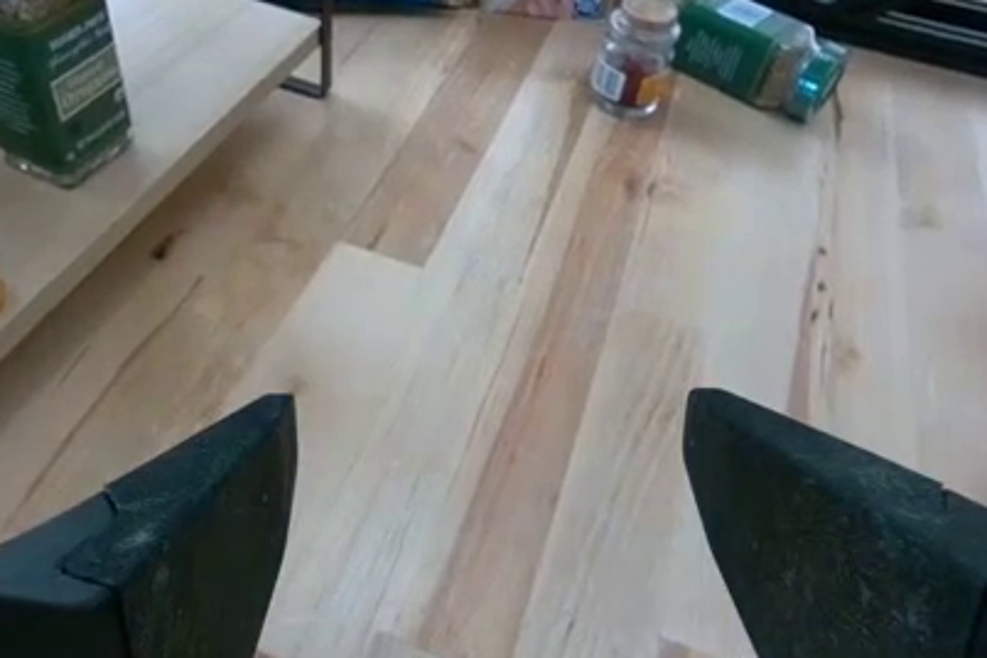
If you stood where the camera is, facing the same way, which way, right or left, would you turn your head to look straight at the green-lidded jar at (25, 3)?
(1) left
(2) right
(1) left
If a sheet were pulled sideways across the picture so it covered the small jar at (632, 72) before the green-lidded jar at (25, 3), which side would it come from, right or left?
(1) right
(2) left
(1) right
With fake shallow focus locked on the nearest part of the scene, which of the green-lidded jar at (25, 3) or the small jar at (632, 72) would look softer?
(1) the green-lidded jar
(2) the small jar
(2) the small jar
